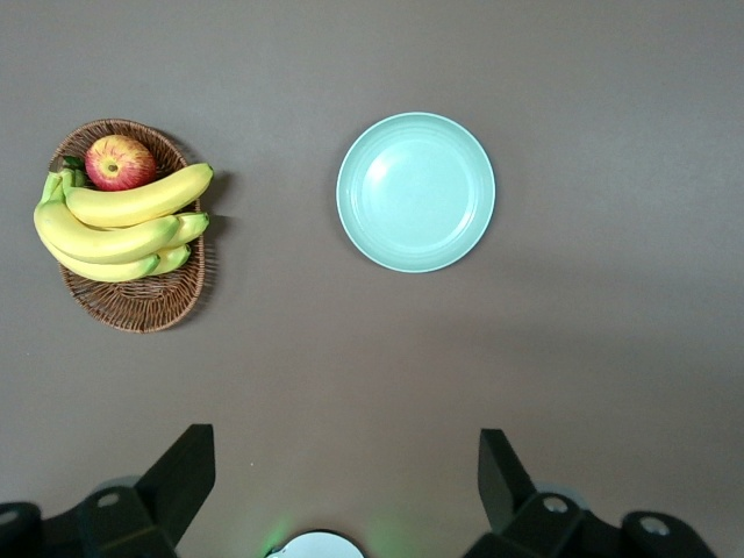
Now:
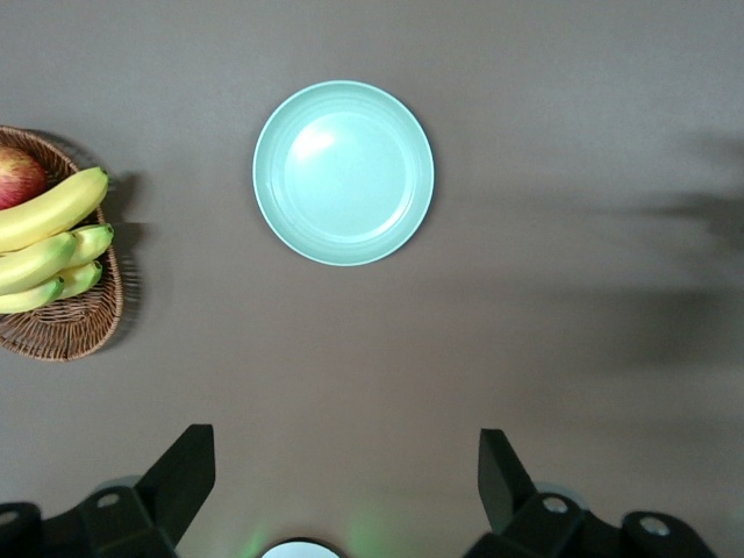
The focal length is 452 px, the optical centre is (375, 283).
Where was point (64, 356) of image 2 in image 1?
[141, 328]
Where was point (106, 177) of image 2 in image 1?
[211, 172]
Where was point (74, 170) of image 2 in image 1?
[183, 164]
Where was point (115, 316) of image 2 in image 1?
[194, 296]
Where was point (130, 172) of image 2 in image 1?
[226, 171]
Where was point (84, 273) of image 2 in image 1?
[175, 254]
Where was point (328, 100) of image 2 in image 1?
[410, 128]
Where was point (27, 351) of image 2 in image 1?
[108, 320]
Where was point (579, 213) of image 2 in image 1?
[616, 247]
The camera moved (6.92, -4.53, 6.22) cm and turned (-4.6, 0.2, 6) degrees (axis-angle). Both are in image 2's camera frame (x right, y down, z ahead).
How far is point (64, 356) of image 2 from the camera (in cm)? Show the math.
In image 1: (141, 328)
Lens distortion: small
Corrected for the turn = (141, 328) rotated by (4.6, -0.2, -6) degrees = (145, 316)
Disparity in x = 145 - 64 = 81 px
Pixels from centre = 145 - 375 = -230 px
Depth = (focal length · move right - pixels from centre · move ahead) / disparity = (452 · 6.92 - (-230) · 6.22) / 81 = (3127.84 - (-1430.6)) / 81 = 4558.44 / 81 = 56.3 cm
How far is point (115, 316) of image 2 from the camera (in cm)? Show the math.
In image 1: (194, 296)
Lens distortion: small
Corrected for the turn = (194, 296) rotated by (4.6, -0.2, -6) degrees = (193, 279)
Disparity in x = 193 - 115 = 78 px
Pixels from centre = 193 - 375 = -182 px
Depth = (focal length · move right - pixels from centre · move ahead) / disparity = (452 · 6.92 - (-182) · 6.22) / 78 = (3127.84 - (-1132.04)) / 78 = 4259.88 / 78 = 54.6 cm
